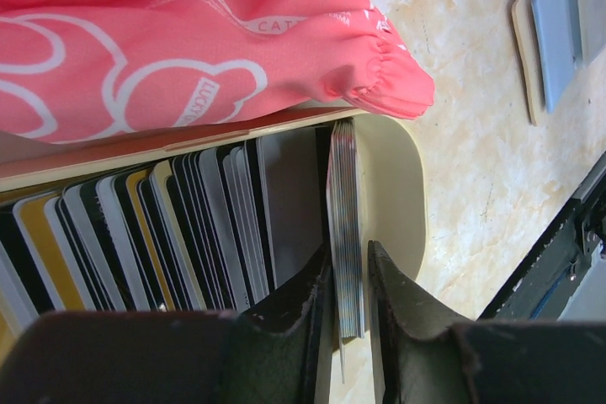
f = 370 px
To set a sponge in the same half of the image as the credit cards at column 157, row 219, should the robot put it in the left or right half?
Left.

If the credit cards at column 157, row 219 were nudged toward the picture's centre line, which way would it travel, left or right?
Right.

